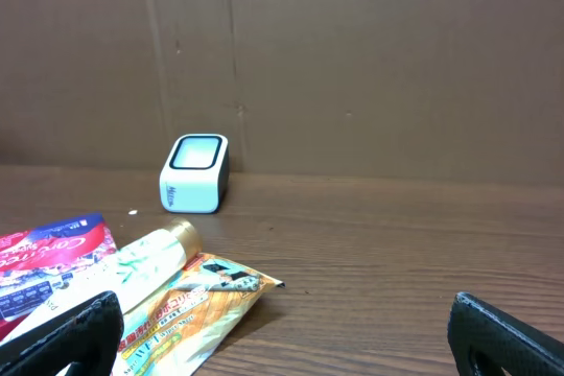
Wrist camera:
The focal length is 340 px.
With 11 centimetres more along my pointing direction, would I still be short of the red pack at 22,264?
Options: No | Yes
Yes
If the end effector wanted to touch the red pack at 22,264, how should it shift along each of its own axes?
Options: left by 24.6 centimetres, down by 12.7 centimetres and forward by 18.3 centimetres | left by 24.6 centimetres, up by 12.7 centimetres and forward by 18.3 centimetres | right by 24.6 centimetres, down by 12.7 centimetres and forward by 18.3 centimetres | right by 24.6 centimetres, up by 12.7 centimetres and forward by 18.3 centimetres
left by 24.6 centimetres, down by 12.7 centimetres and forward by 18.3 centimetres
